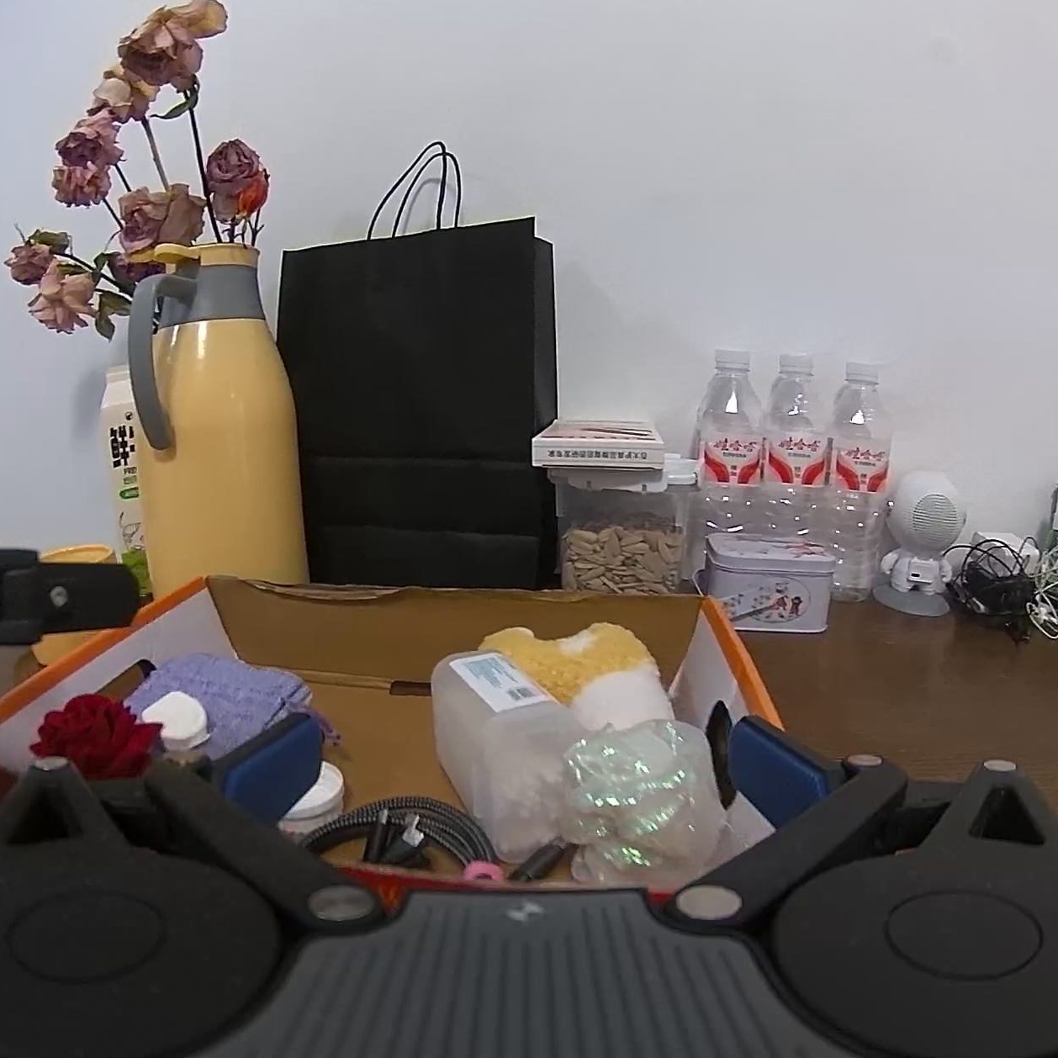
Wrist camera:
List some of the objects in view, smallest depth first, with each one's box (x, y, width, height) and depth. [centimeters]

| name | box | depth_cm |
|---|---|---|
| iridescent plastic wrap | [561, 721, 163, 169] | 18.4 |
| red rose | [29, 694, 132, 86] | 18.9 |
| translucent plastic bottle | [431, 651, 156, 209] | 23.1 |
| black cable | [299, 796, 199, 69] | 23.9 |
| purple cloth | [125, 653, 186, 106] | 26.9 |
| yellow white plush toy | [480, 622, 194, 109] | 29.8 |
| yellow thermos jug | [128, 243, 179, 352] | 41.2 |
| cardboard box | [532, 421, 133, 50] | 44.4 |
| white tin box | [704, 533, 131, 99] | 46.8 |
| black cable | [944, 537, 92, 106] | 47.9 |
| black paper bag | [278, 218, 279, 370] | 50.0 |
| clear water bottle | [831, 362, 62, 238] | 50.2 |
| translucent plastic bottle | [764, 354, 64, 133] | 51.5 |
| clear water bottle | [753, 354, 75, 183] | 52.5 |
| clear water bottle | [683, 349, 80, 230] | 52.6 |
| translucent plastic bottle | [696, 349, 66, 136] | 53.0 |

